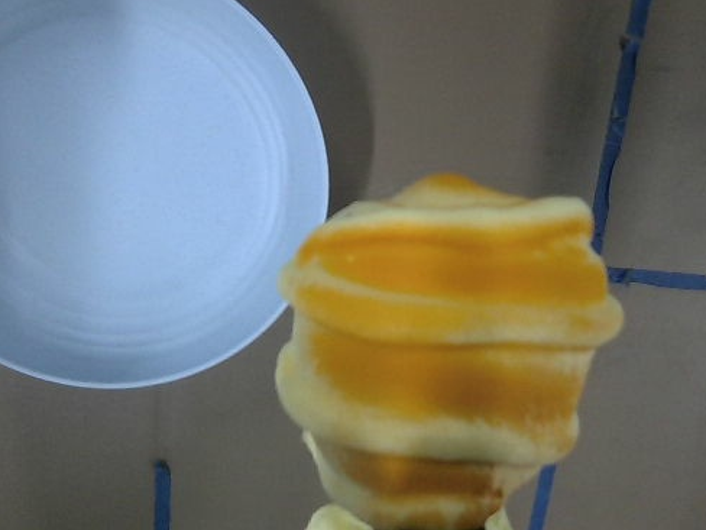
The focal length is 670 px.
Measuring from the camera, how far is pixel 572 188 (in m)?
0.39

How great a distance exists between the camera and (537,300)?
11.7 cm

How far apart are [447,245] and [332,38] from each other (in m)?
0.27

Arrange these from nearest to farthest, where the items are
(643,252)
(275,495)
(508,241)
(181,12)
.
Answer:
(508,241) → (181,12) → (643,252) → (275,495)

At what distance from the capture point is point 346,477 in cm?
12.1

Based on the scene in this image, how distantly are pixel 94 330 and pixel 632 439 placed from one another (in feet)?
1.12

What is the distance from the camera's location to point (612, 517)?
451 mm

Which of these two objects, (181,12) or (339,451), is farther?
(181,12)

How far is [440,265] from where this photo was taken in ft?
0.39

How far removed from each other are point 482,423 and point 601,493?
38.0 cm

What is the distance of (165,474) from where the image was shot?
426mm

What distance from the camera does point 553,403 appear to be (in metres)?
0.12

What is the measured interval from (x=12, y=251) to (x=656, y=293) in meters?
0.37

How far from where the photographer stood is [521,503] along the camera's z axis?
443 millimetres

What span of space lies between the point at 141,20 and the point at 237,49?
4.9cm

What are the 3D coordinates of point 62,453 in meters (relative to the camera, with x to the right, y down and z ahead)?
(-0.180, 0.117, 0.420)

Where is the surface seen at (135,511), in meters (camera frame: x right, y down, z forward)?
(-0.140, 0.158, 0.433)

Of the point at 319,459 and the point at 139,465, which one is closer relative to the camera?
the point at 319,459

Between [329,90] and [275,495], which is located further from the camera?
[275,495]

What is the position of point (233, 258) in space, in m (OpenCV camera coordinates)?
(-0.068, -0.004, 0.386)

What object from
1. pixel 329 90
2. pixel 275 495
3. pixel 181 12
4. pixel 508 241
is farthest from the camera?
pixel 275 495

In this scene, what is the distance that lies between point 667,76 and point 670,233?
0.300 feet

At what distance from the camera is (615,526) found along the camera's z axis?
452 mm
